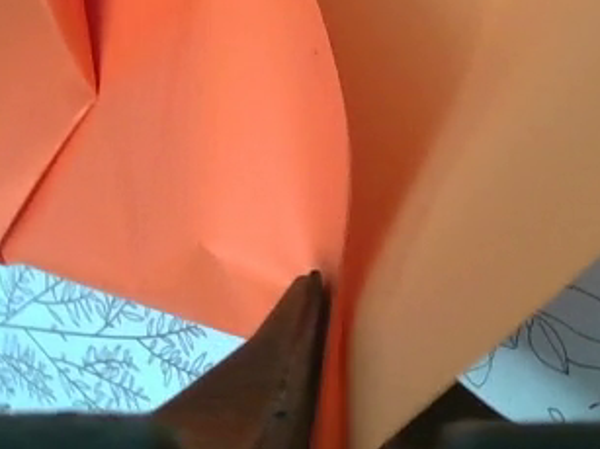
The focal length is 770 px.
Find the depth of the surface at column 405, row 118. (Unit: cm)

It's roughly 15.1cm from the lens.

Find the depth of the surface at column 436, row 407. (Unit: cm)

It's roughly 8.5cm from the lens.

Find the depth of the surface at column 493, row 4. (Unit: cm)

It's roughly 13.5cm from the lens.

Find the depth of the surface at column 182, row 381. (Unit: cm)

It's roughly 21.9cm from the lens.

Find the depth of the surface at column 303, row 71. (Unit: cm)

It's roughly 16.5cm from the lens.

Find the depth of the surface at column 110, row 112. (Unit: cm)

It's roughly 20.7cm from the lens.

